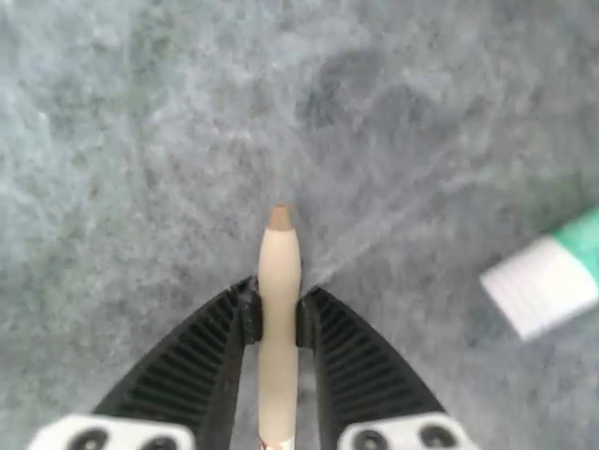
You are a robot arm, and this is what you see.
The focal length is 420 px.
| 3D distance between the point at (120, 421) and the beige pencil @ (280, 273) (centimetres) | 5 |
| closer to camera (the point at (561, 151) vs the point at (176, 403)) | point at (176, 403) |
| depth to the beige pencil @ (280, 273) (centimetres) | 12 |
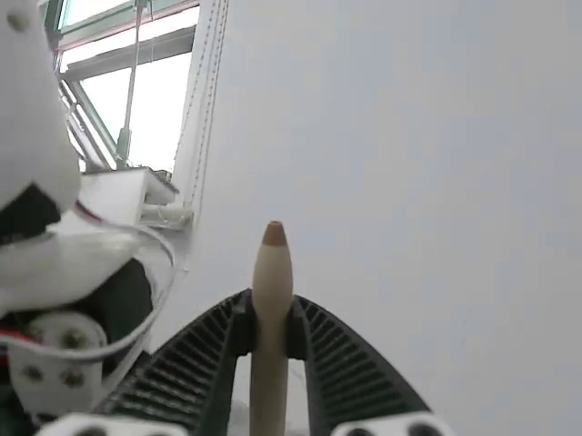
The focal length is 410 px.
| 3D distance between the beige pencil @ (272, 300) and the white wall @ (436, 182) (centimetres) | 32 |
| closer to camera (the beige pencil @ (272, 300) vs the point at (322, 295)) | beige pencil @ (272, 300) |
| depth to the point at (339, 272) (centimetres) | 44 |
